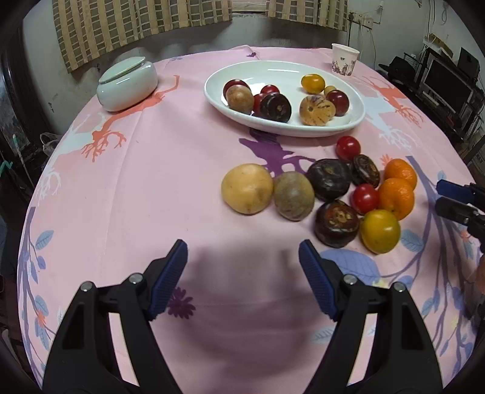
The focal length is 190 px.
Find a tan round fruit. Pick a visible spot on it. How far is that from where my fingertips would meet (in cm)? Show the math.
Where the fingertips would meet: pixel (242, 241), depth ≈ 13.1 cm
Tan round fruit: pixel (246, 188), depth ≈ 14.9 cm
Ahead = object depth - fingertip depth = 14.9 - 13.1 = 1.8 cm
Right of the fingertips ≈ 0.4 cm
Down from the fingertips ≈ -3.8 cm
Distance = √(ahead² + right² + down²) = √(1.8² + 0.4² + (-3.8)²) = 4.2 cm
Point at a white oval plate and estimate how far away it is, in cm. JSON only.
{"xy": [258, 73], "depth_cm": 31.4}
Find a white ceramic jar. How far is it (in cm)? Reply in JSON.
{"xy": [128, 81], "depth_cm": 25.3}
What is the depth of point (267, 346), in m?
0.103
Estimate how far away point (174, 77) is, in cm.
33.2
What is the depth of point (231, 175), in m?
0.157
